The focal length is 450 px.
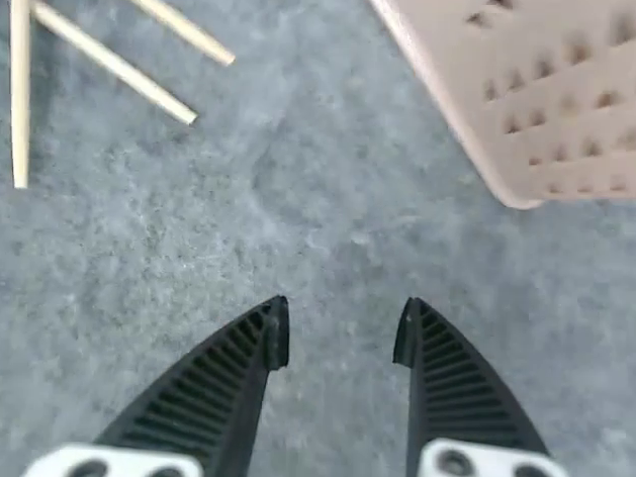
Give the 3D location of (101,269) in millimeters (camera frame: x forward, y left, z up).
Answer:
(183, 86, -12)

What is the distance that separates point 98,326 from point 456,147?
0.565ft

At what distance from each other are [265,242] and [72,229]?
75 millimetres

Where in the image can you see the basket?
(531, 88)

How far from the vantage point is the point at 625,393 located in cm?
23.0

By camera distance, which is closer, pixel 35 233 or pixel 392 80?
pixel 35 233

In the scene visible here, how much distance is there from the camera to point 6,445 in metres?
0.177

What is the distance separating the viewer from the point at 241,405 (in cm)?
9.2

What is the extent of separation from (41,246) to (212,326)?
7.2cm

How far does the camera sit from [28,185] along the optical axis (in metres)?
0.178

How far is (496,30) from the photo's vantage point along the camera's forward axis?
0.158 metres

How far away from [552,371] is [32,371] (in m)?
0.230

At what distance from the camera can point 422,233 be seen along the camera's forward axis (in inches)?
8.21

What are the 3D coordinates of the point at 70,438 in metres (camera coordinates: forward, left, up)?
(0.181, 0.097, -0.078)

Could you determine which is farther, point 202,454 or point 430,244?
point 430,244

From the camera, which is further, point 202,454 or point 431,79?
point 431,79

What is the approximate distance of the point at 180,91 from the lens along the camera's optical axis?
0.617ft

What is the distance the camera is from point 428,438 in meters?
0.082
